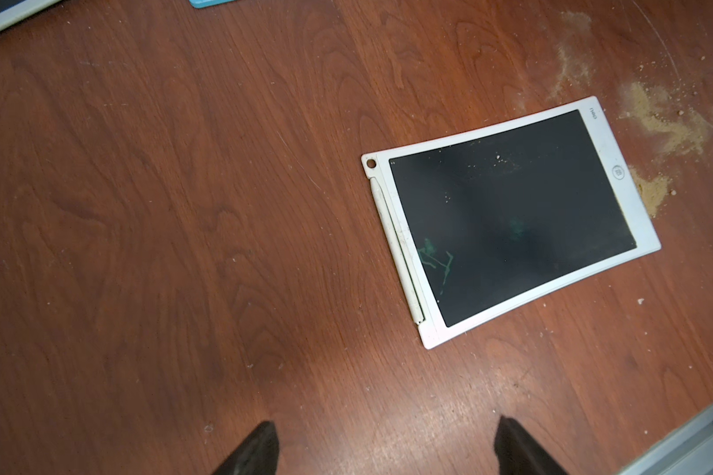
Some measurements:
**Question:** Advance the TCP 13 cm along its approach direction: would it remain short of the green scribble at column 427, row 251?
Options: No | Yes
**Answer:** Yes

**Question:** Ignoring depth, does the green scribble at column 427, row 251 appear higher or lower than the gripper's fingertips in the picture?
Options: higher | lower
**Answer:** higher

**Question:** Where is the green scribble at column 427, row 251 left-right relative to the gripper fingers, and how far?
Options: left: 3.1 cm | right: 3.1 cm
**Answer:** right: 3.1 cm

